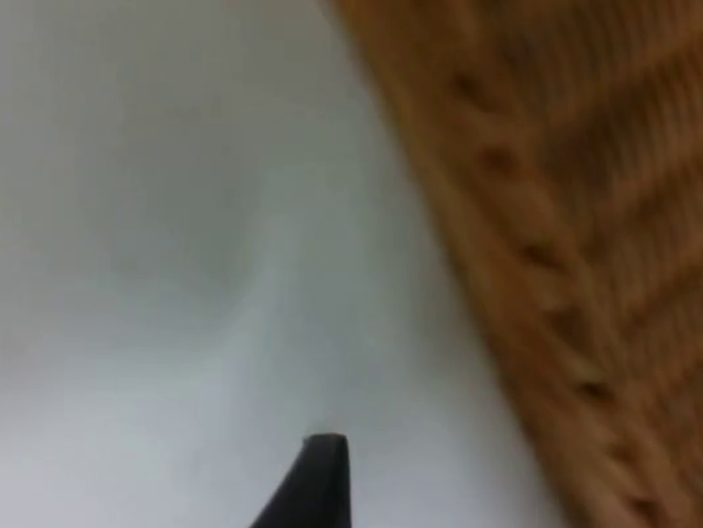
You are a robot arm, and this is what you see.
[request] Tell me the distance from the viewpoint to point (443,201). A rough figure will do.
[reply] Roughly 0.18 m.
[request] Tell me the distance from the viewpoint to point (287,223). A rough figure will do.
[reply] Roughly 0.17 m.
[request] Tell me the distance from the viewpoint to point (180,93). A rough figure will do.
[reply] Roughly 0.15 m.
[request] Tell me the distance from the viewpoint to point (80,22). A rough figure will do.
[reply] Roughly 0.14 m.
[request] Tell me the distance from the viewpoint to point (262,286). A rough figure will do.
[reply] Roughly 0.17 m.
